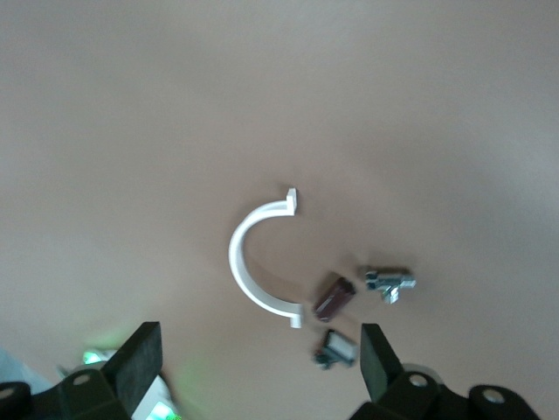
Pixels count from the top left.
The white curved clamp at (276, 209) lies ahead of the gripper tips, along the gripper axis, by 26.3 centimetres.
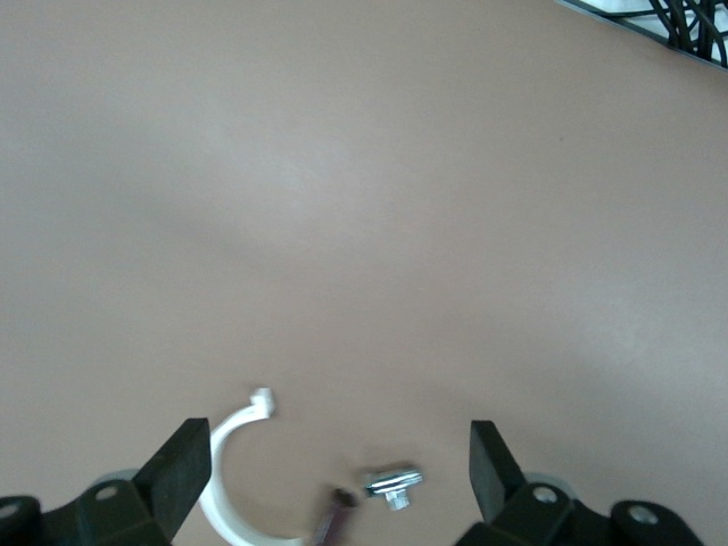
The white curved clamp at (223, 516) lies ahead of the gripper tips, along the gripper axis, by 30.1 centimetres.
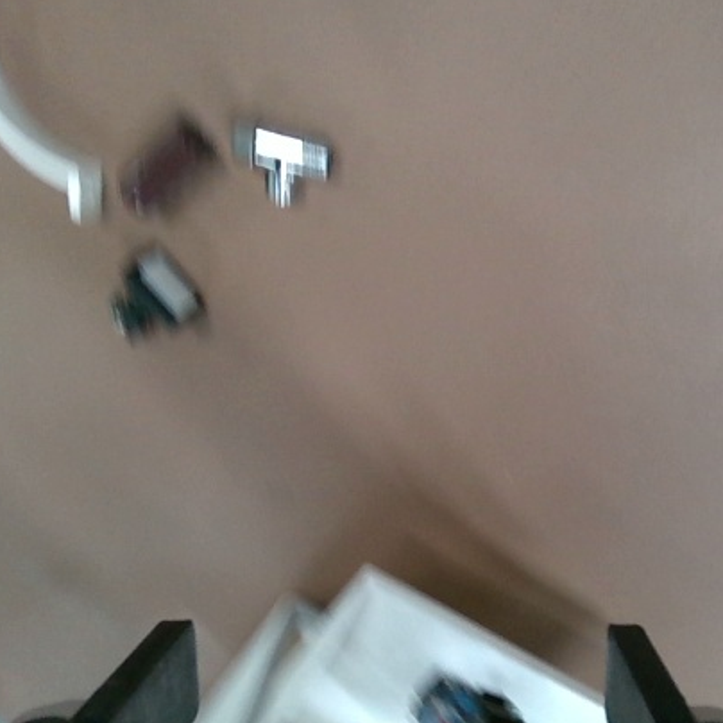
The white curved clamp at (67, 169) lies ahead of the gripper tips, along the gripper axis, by 28.7 centimetres.
